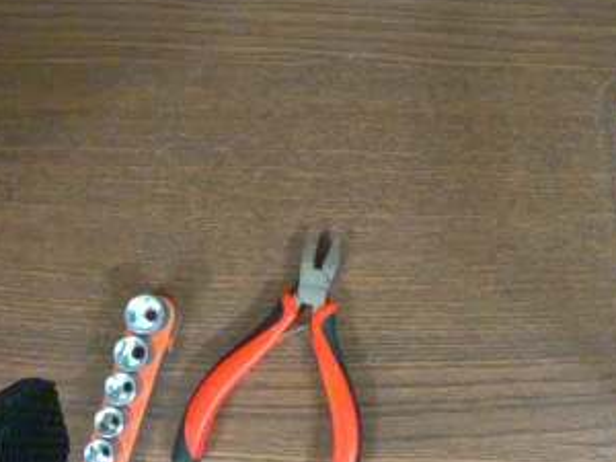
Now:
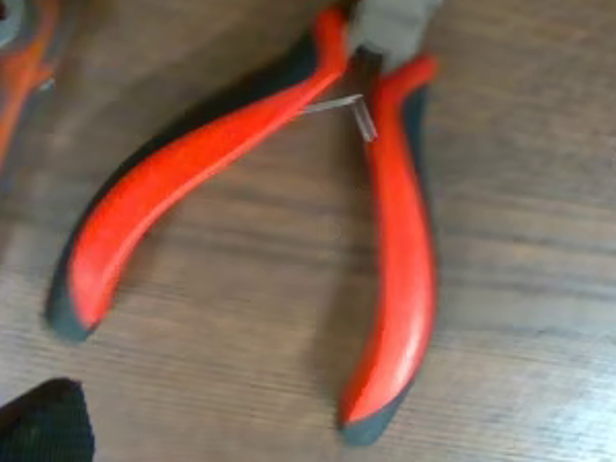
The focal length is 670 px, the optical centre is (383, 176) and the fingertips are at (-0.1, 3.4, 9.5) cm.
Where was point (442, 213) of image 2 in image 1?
[358, 377]
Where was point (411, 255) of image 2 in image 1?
[343, 402]
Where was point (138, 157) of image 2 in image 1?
[209, 374]
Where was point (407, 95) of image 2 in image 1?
[324, 321]
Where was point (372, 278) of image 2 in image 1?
[329, 419]
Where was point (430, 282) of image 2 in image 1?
[355, 415]
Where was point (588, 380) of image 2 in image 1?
out of view
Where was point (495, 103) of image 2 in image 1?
[373, 319]
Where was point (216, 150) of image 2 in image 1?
[244, 360]
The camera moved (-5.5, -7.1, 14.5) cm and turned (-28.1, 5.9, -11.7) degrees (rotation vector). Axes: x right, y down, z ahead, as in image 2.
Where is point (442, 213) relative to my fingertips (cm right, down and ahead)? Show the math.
In image 1: (358, 377)
Lens distortion: small
Corrected for the turn = (358, 377) rotated by (28.1, -5.9, 11.7) degrees = (283, 27)
Disparity in y = 27 - 213 = -186 px
Pixels from centre = 27 - 176 = -149 px
Depth = (focal length × move down - pixels from centre × move ahead) / disparity = (670 × (-7.1) - (-149) × 14.5) / (-186) = (-4757 - (-2160.5)) / (-186) = -2596.5 / (-186) = 14.0 cm
Right of the camera = (x - centre x) × depth / focal length = (442 - 383) × 14.0 / 670 = 1.2 cm
Down from the camera = (y - centre y) × depth / focal length = (213 - 176) × 14.0 / 670 = 0.8 cm
From the fingertips = (right, down, depth) - fingertips = (1.2, 0.8, 14.0) - (-0.1, 3.4, 9.5) = (1.3, -2.6, 4.5) cm
Would closing now pinch that exact spot? no
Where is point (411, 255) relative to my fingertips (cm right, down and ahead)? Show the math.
In image 1: (343, 402)
Lens distortion: small
Corrected for the turn = (343, 402) rotated by (28.1, -5.9, 11.7) degrees = (264, 47)
Disparity in y = 47 - 255 = -208 px
Pixels from centre = 47 - 176 = -129 px
Depth = (focal length × move down - pixels from centre × move ahead) / disparity = (670 × (-7.1) - (-129) × 14.5) / (-208) = (-4757 - (-1870.5)) / (-208) = -2886.5 / (-208) = 13.9 cm
Right of the camera = (x - centre x) × depth / focal length = (411 - 383) × 13.9 / 670 = 0.6 cm
Down from the camera = (y - centre y) × depth / focal length = (255 - 176) × 13.9 / 670 = 1.6 cm
From the fingertips = (right, down, depth) - fingertips = (0.6, 1.6, 13.9) - (-0.1, 3.4, 9.5) = (0.7, -1.8, 4.4) cm
Would closing now pinch that exact spot? no
